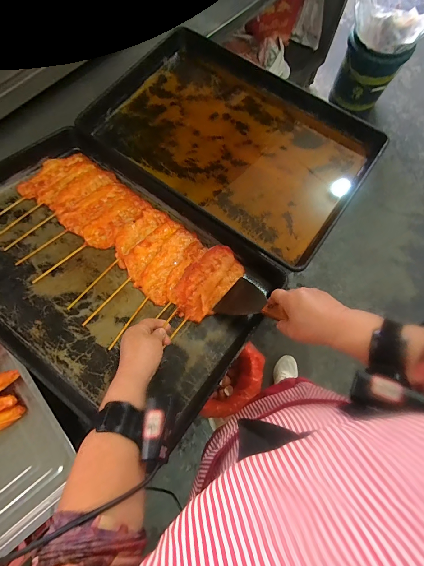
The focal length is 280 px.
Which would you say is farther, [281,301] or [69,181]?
[69,181]

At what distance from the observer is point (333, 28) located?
1.334m

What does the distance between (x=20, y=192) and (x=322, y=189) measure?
2.158 feet

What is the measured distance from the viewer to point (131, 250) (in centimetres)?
56.4

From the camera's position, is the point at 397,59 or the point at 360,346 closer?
the point at 360,346

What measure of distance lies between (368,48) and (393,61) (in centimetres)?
13.6

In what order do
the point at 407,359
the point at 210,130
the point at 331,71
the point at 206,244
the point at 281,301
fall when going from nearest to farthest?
the point at 407,359, the point at 281,301, the point at 206,244, the point at 210,130, the point at 331,71

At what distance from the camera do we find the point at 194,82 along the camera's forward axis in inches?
28.63

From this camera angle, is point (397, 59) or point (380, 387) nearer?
point (380, 387)

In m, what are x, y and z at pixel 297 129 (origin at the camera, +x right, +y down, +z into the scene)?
(0.209, -0.374, 0.683)

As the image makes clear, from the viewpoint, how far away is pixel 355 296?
1.359 metres

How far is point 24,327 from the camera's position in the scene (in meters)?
0.478

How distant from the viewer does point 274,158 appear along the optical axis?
65.5cm

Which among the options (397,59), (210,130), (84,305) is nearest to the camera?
(84,305)

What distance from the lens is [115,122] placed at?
68.1 cm

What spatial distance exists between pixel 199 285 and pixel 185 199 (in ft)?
0.616

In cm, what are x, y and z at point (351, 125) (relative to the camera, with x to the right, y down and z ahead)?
(32.5, -36.8, 65.4)

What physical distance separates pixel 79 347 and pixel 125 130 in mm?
521

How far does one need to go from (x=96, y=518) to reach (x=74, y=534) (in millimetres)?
20

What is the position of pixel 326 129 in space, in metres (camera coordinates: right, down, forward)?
(0.282, -0.376, 0.689)

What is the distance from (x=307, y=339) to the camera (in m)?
0.376

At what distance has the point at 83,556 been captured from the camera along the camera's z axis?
236 mm

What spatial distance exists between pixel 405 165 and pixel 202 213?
149.5 centimetres
